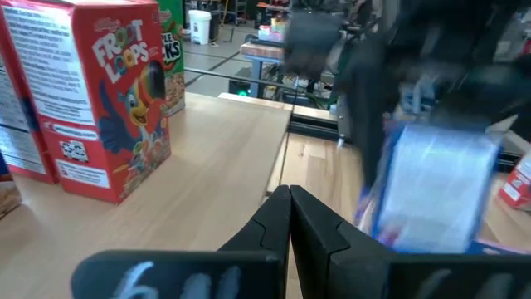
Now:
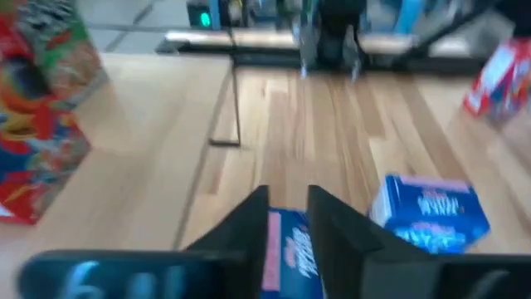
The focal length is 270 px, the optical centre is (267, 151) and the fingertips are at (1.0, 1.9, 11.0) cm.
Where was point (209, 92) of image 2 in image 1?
[272, 131]
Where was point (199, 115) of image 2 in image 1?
[265, 146]
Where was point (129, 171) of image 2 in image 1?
[202, 179]
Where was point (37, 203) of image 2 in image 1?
[127, 184]
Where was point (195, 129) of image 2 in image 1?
[262, 156]
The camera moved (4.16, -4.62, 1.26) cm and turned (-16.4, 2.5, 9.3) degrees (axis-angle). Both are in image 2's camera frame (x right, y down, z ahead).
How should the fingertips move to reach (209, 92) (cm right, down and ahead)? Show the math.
Same point in image 1: (272, 131)
Lens distortion: small
With the camera's turn undone = (272, 131) rotated by (16.4, -2.5, -9.3) degrees = (250, 50)
Shift in y = 50 - 92 = -42 px
Pixels from centre = 50 - 151 = -101 px
Depth = (focal length * move down - pixels from centre * move ahead) / shift = (270 * (-4.62) - (-101) * 1.26) / (-42) = (-1247.4 - (-127.26)) / (-42) = -1120.14 / (-42) = 26.7 cm
Right of the camera = (x - centre x) * depth / focal length = (209 - 267) * 26.7 / 270 = -5.7 cm
Down from the camera = (y - centre y) * depth / focal length = (92 - 151) * 26.7 / 270 = -5.8 cm
Offset = (right, down, depth) - fingertips = (-5.7, -5.8, 26.7) - (1.0, 1.9, 11.0) = (-6.7, -7.7, 15.7) cm
Is that point where the fingertips would close? no
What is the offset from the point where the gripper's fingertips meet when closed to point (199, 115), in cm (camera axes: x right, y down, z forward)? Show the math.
Same point in image 1: (265, 146)
Lens distortion: small
With the camera's turn undone = (265, 146) rotated by (16.4, -2.5, -9.3) degrees = (245, 68)
Shift in y = 68 - 115 = -47 px
Pixels from centre = 68 - 151 = -83 px
Depth = (focal length * move down - pixels from centre * move ahead) / shift = (270 * (-4.62) - (-83) * 1.26) / (-47) = (-1247.4 - (-104.58)) / (-47) = -1142.82 / (-47) = 24.3 cm
Right of the camera = (x - centre x) * depth / focal length = (199 - 267) * 24.3 / 270 = -6.1 cm
Down from the camera = (y - centre y) * depth / focal length = (115 - 151) * 24.3 / 270 = -3.2 cm
Offset = (right, down, depth) - fingertips = (-6.1, -3.2, 24.3) - (1.0, 1.9, 11.0) = (-7.1, -5.1, 13.3) cm
Is that point where the fingertips would close? no
